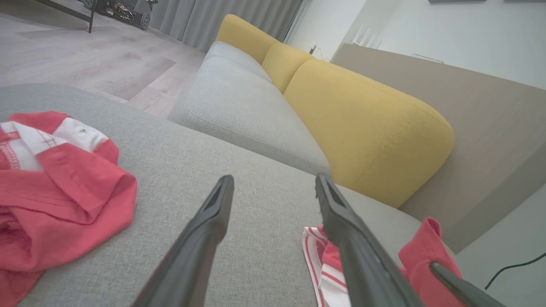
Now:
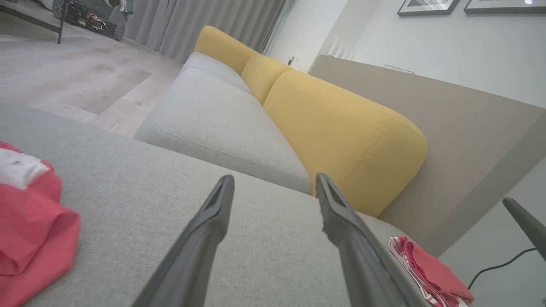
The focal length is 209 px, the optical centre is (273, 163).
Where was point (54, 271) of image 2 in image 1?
[119, 224]
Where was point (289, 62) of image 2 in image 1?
[311, 51]
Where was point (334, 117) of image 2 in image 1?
[358, 106]
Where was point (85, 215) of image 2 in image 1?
[138, 181]
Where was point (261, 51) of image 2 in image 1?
[282, 39]
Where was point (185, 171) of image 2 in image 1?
[218, 150]
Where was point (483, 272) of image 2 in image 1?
[505, 269]
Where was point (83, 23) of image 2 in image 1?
[111, 12]
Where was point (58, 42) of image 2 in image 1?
[89, 31]
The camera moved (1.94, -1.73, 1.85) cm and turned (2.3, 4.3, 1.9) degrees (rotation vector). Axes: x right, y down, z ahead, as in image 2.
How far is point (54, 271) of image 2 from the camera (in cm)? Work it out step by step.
In image 1: (119, 224)
Lens distortion: too large to triangulate
Estimated depth ≈ 14.9 cm
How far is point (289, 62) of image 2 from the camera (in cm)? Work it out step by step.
In image 1: (311, 51)
Lens distortion: small
Corrected for the turn = (311, 51) rotated by (-2.3, -4.3, -1.9) degrees = (291, 62)
Disparity in x = 291 − 289 = 2 px, too small to triangulate
Estimated depth ≈ 226.0 cm
